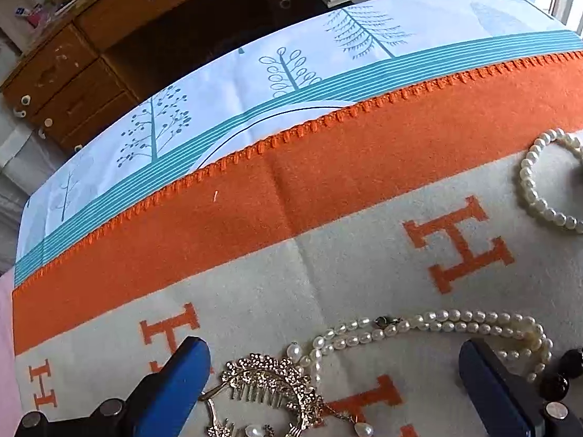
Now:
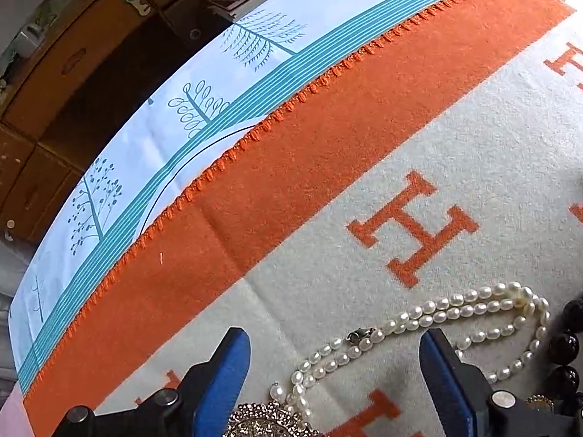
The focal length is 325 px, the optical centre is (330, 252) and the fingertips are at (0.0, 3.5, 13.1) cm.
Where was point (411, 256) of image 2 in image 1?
[451, 268]
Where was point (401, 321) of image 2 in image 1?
[428, 319]
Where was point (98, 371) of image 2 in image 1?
[110, 283]
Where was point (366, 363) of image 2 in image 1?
[385, 347]
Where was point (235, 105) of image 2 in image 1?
[327, 83]
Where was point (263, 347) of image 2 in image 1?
[293, 307]
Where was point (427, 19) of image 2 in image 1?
[519, 69]
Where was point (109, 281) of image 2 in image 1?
[151, 201]
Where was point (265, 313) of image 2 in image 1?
[305, 277]
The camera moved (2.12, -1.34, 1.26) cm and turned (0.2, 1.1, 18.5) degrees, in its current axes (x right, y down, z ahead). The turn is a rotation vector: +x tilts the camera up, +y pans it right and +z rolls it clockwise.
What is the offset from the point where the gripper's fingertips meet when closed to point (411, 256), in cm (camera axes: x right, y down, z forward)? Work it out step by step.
Same point in image 1: (451, 268)
Lens distortion: too large to triangulate
Estimated depth ~ 14.8 cm
Right of the camera = (x - centre x) * depth / focal length = (411 - 330) * 14.8 / 325 = 3.7 cm
Down from the camera = (y - centre y) * depth / focal length = (256 - 252) * 14.8 / 325 = 0.2 cm
Offset = (right, down, depth) - fingertips = (3.7, 0.2, 14.8) - (0.0, 3.5, 13.1) = (3.7, -3.3, 1.7) cm
Between the fingers? no
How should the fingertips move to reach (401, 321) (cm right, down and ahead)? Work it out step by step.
Same point in image 1: (428, 319)
Lens distortion: too large to triangulate
Estimated depth ~ 13.6 cm
Right of the camera ~ 3.1 cm
Down from the camera ~ 3.0 cm
Offset = (right, down, depth) - fingertips = (3.1, 3.0, 13.6) - (0.0, 3.5, 13.1) = (3.1, -0.5, 0.5) cm
Between the fingers? maybe
